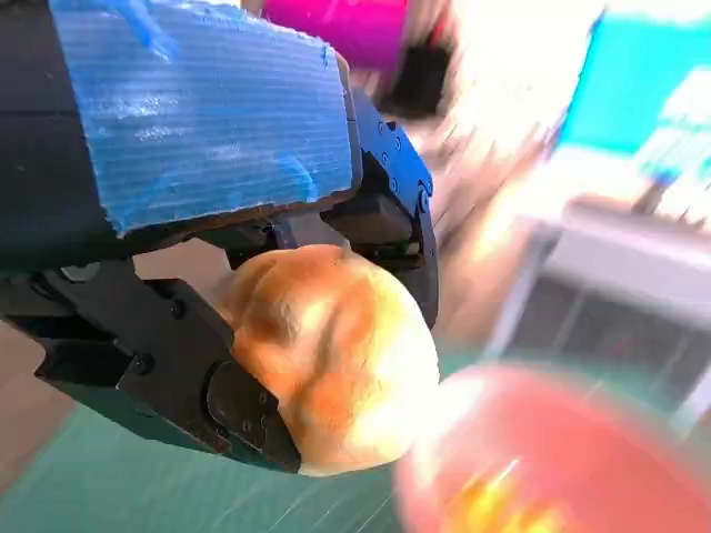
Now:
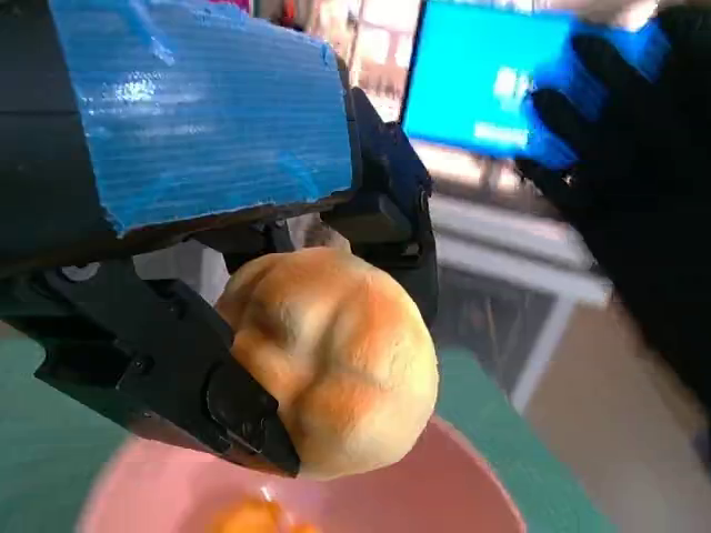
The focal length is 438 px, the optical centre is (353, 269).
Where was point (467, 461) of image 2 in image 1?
[665, 486]
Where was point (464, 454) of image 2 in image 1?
[662, 479]
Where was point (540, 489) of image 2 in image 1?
out of view
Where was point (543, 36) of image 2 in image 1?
out of view
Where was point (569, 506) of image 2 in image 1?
out of view
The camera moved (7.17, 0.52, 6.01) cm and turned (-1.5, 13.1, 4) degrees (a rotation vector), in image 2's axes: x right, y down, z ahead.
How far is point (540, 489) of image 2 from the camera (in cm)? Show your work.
Same point in image 1: out of view, so can't triangulate
Depth by eye ~ 35.8 cm
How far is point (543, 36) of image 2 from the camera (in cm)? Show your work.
Same point in image 1: out of view, so can't triangulate
Depth by eye ~ 105.7 cm
